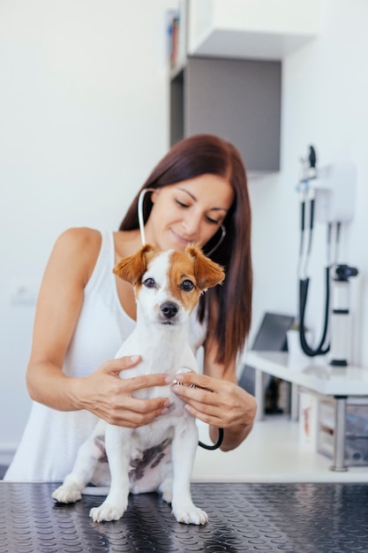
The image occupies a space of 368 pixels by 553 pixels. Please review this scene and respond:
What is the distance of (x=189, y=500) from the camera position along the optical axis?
3.54 feet

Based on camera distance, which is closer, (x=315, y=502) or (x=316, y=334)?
(x=315, y=502)

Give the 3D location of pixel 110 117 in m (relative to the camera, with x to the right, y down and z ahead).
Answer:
(-0.37, -0.80, 3.57)

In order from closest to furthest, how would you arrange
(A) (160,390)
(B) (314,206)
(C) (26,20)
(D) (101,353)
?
1. (A) (160,390)
2. (D) (101,353)
3. (B) (314,206)
4. (C) (26,20)

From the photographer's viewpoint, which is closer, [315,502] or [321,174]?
[315,502]

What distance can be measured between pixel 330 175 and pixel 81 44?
184 cm

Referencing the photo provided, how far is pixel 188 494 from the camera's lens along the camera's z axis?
3.56 ft

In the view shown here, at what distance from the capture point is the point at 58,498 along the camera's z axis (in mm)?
1124

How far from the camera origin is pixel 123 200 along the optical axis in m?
3.62

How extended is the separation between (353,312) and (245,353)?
56 centimetres

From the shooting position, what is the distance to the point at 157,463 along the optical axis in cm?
118

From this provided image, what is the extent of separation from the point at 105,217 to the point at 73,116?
0.53 m

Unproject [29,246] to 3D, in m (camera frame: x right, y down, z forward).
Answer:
(-0.77, -0.15, 3.53)

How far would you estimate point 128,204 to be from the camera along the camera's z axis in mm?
3629

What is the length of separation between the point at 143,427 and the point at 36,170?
265cm

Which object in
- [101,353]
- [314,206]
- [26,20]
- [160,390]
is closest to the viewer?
[160,390]

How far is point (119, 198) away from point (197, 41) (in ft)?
3.66

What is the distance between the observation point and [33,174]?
11.6 feet

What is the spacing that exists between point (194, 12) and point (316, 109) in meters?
0.64

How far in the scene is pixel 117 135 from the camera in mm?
3598

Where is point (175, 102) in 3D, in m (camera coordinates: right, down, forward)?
(-0.04, -0.81, 3.29)

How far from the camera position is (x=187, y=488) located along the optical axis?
109cm

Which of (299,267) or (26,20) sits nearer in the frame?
(299,267)
